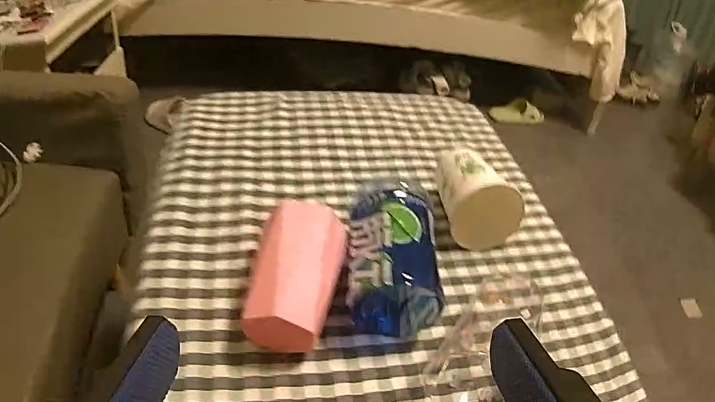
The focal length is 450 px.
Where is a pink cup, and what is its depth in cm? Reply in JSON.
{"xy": [294, 276], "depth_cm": 29.2}
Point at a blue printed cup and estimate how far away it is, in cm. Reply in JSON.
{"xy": [393, 261], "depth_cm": 29.1}
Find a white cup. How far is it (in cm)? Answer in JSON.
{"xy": [479, 201], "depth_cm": 36.7}
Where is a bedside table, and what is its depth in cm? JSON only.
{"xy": [36, 23], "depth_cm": 85.1}
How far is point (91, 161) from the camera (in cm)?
75.4
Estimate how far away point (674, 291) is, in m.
1.04
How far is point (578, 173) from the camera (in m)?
1.44
